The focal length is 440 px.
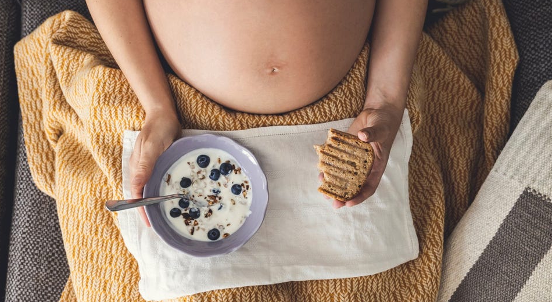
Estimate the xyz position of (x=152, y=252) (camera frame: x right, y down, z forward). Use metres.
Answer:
(-0.23, 0.19, 0.80)

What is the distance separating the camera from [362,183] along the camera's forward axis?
0.76m

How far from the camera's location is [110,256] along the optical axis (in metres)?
0.89

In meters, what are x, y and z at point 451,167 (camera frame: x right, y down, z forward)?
(0.42, 0.04, 1.06)

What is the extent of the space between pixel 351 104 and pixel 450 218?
40cm

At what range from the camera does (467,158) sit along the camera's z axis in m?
1.06

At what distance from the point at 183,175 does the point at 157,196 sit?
0.06 metres

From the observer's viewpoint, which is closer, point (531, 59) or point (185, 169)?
point (185, 169)

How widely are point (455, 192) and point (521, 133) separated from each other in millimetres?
201

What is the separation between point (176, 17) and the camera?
2.65 ft

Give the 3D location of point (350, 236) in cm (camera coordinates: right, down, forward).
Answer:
(15, 17, 86)

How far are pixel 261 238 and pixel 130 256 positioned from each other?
279mm

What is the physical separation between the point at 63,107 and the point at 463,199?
958 mm

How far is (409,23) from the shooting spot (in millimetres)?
937

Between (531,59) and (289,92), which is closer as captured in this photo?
(289,92)

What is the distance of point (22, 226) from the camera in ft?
3.46

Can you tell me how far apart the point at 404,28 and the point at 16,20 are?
1.01m

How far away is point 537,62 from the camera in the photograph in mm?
1037

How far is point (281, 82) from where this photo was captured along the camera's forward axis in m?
0.85

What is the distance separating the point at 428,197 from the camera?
0.98m

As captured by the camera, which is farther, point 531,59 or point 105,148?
point 531,59
